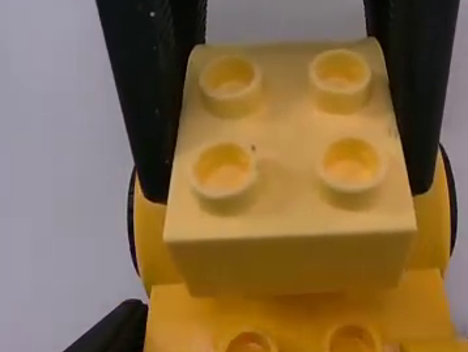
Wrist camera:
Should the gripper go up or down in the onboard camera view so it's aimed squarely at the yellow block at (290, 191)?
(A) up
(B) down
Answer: A
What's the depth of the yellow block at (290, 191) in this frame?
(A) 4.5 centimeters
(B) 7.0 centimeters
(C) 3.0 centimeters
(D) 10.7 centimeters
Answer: B
